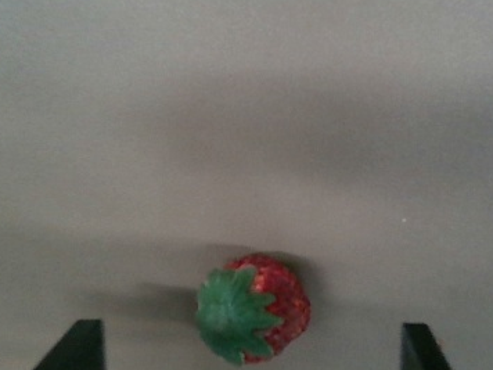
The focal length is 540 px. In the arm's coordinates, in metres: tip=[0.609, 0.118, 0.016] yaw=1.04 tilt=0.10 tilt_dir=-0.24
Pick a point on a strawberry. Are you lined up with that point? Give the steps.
Strawberry: pixel (254, 306)
Going straight down, the gripper lands at: (257, 337)
Offset right in the picture ~ 0.000 m
Offset up in the picture ~ 0.013 m
Picture right, in the arm's axes = (cos(yaw), sin(yaw)) = (cos(1.04), sin(1.04)) = (0.506, 0.862)
Picture up, in the arm's axes = (-sin(yaw), cos(yaw)) = (-0.862, 0.506)
Move = offset right * picture right + offset up * picture up = 0.000 * (0.506, 0.862) + 0.013 * (-0.862, 0.506) = (-0.011, 0.007) m
Target = tip + move = (0.609, 0.118) + (-0.011, 0.007) = (0.598, 0.125) m
Length of the move = sqrt((-0.011)**2 + 0.007**2) = 0.013 m
Lined up (within 0.02 m)? 0.013 < 0.02, so yes
